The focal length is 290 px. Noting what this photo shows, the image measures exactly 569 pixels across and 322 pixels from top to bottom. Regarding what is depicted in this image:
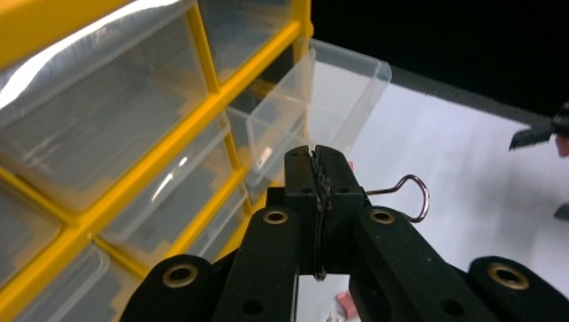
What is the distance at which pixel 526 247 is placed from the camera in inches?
14.09

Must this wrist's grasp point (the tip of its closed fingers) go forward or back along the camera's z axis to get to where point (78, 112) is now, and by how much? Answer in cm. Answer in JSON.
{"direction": "forward", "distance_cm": 2.3}

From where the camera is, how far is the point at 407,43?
1.21m

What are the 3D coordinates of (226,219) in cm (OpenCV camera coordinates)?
(-5.7, 5.6, 28.4)

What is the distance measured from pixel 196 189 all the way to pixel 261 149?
0.06 meters

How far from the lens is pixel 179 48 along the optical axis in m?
0.17

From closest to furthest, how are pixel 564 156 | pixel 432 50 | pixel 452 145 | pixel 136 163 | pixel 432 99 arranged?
pixel 136 163
pixel 564 156
pixel 452 145
pixel 432 99
pixel 432 50

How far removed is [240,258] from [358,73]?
0.26 m

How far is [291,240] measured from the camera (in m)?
0.07

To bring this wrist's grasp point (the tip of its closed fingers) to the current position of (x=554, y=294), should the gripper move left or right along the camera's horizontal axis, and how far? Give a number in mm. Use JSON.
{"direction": "right", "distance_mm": 40}

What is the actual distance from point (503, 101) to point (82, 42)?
4.694 feet

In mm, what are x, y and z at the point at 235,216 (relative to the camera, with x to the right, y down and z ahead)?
(-56, 63, 335)

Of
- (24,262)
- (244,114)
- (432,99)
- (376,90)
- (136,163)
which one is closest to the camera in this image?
(24,262)

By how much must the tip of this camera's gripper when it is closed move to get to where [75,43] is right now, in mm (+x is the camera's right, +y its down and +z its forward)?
(-92, -54, 1)

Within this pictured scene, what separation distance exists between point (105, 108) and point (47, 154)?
0.03 m

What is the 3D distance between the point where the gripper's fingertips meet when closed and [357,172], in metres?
0.33

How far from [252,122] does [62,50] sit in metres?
0.13

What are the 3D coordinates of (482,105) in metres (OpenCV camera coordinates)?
(0.821, -0.233, 1.199)

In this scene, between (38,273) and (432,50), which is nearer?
(38,273)

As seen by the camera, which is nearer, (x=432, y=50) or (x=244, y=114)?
(x=244, y=114)

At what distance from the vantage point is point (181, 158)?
7.90 inches

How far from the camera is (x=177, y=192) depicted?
0.728ft

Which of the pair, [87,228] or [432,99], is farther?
[432,99]

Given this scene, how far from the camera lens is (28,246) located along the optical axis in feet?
0.45

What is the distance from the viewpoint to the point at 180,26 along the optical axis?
16.8 cm

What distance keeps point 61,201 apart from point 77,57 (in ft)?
0.24

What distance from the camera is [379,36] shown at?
1.28 metres
